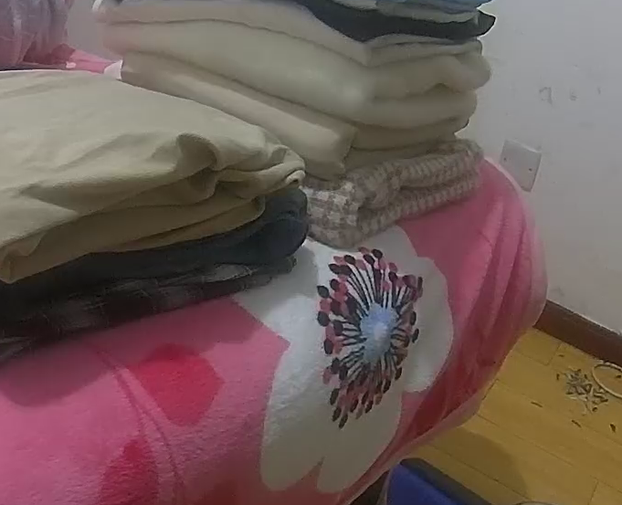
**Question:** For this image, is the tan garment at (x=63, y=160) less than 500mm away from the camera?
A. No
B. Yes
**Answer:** B.

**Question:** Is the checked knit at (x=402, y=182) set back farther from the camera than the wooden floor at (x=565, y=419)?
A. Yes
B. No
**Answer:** B.

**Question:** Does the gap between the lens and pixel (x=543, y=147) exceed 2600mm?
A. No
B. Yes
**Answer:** A.

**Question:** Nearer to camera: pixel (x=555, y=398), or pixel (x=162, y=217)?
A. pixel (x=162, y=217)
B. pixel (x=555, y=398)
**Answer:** A.

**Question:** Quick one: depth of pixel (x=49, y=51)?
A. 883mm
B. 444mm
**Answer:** A.

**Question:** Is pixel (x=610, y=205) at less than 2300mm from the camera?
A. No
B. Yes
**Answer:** B.

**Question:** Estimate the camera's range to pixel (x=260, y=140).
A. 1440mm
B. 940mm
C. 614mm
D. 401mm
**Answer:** D.

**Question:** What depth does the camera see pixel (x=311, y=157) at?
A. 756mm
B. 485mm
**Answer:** B.

